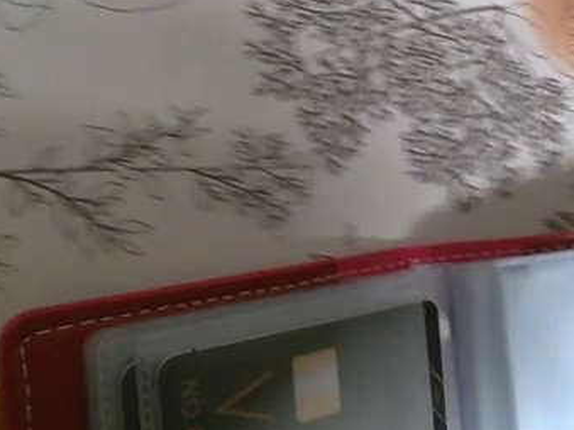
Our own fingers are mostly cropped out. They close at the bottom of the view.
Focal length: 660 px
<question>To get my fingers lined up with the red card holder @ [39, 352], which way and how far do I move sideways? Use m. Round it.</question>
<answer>Close to 0.04 m to the left.</answer>
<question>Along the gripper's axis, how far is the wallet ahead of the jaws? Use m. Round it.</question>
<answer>0.01 m along the approach axis.</answer>
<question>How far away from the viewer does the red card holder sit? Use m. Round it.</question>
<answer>I'd say 0.09 m.</answer>
